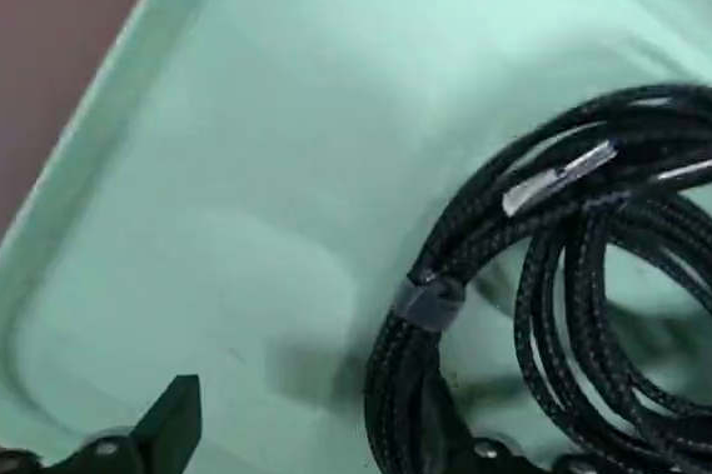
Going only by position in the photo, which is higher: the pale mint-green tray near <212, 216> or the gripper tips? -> The pale mint-green tray near <212, 216>.
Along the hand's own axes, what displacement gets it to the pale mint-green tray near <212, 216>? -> 0.037 m left; 0.055 m up; 0.021 m forward.
